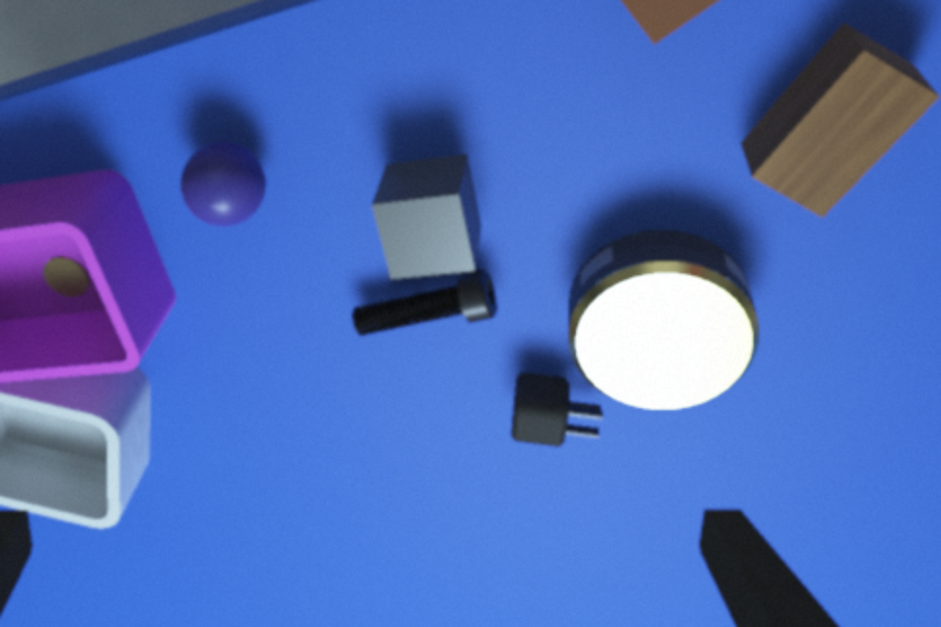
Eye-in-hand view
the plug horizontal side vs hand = right
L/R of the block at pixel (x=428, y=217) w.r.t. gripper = right
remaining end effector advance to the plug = 30 cm
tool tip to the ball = 30 cm
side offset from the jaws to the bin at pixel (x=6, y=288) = 20 cm to the left
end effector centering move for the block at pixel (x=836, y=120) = 18 cm to the right and 0 cm up
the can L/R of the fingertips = right
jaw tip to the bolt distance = 33 cm
